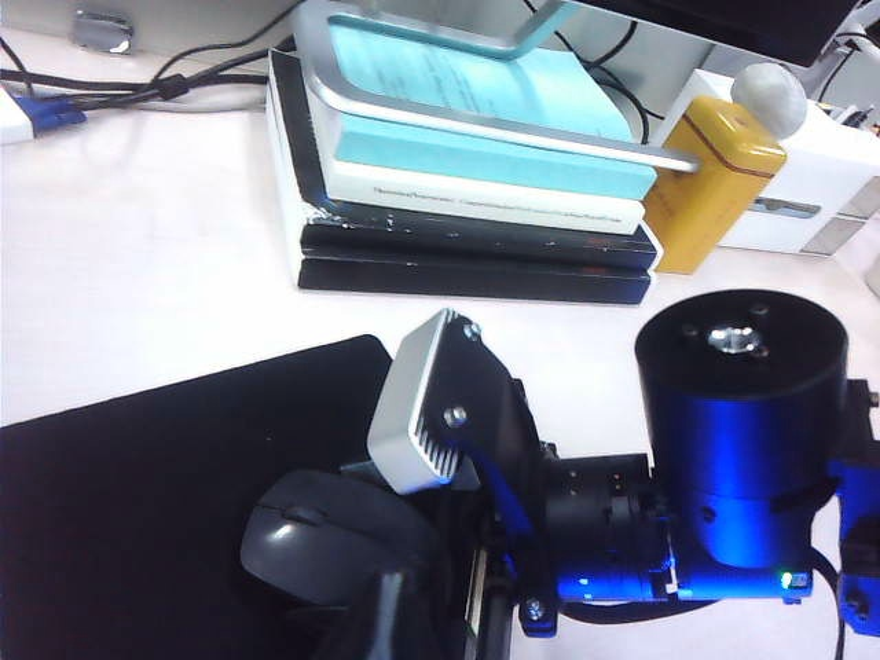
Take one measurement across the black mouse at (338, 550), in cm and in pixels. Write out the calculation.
True size ≈ 5.3 cm
Endpoints: (322, 604), (359, 482)
Apparent size = sqrt((359 - 322)^2 + (604 - 482)^2) = 127 px
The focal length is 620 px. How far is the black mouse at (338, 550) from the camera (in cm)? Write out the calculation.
Depth = focal length * true size / apparent size = 620 * 5.3 / 127 = 25.9 cm
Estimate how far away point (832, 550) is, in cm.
41.8
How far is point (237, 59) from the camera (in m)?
0.518
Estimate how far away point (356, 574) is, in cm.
26.5
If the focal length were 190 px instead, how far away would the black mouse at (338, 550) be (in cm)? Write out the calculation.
Depth = focal length * true size / apparent size = 190 * 5.3 / 127 = 7.9 cm
